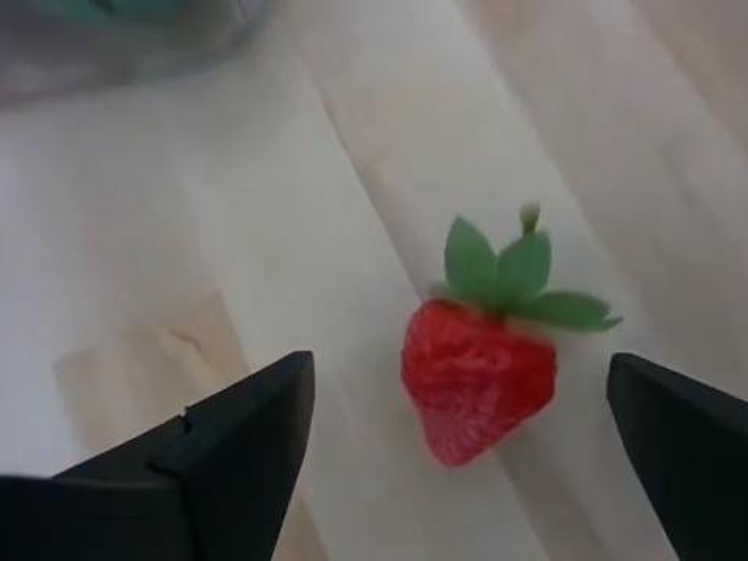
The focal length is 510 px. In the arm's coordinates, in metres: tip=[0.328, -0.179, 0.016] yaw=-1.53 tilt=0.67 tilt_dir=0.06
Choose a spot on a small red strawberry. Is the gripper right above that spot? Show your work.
Small red strawberry: at (479, 371)
Spot straight below the gripper: (464, 373)
Gap right in the picture ≈ 0.002 m
Gap up in the picture ≈ -0.002 m
Picture right, in the arm's axes = (cos(yaw), sin(yaw)) = (cos(-1.53), sin(-1.53)) = (0.041, -0.999)
Picture up, in the arm's axes = (-sin(yaw), cos(yaw)) = (0.999, 0.041)
Move = gap right × picture right + gap up × picture up = 0.002 × (0.041, -0.999) + (-0.002) × (0.999, 0.041) = (-0.002, -0.002) m
New position = tip + move = (0.328, -0.179) + (-0.002, -0.002) = (0.326, -0.181) m
Distance to move = √((-0.002)² + (-0.002)²) = 0.003 m
Lined up (within 0.02 m)? 0.003 < 0.02, so yes
